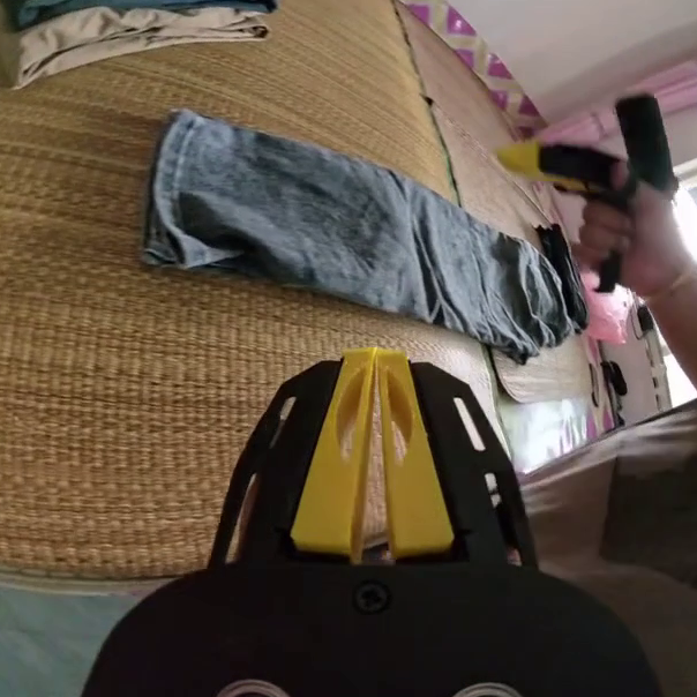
The picture puts point column 103, row 419 at a depth of 8.6 in.
From the camera, point column 512, row 90 is more distant than point column 167, row 300 by 65.1 in.
Relative to the camera, point column 235, row 235 sits at a depth of 12.0 in.
The real-world distance between point column 103, row 419 and point column 409, row 127 is approximately 32.4 in.
The 3D distance between point column 235, row 235 and point column 512, row 90 comes to 115.7 in.
Seen from the camera, point column 480, row 68 lies further off than point column 485, row 351 by about 44.9 in.
Taking depth into account, point column 167, row 300 and point column 480, row 68 are 109.7 in apart.
From where the picture was taken, point column 409, row 127 is about 26.7 in away.
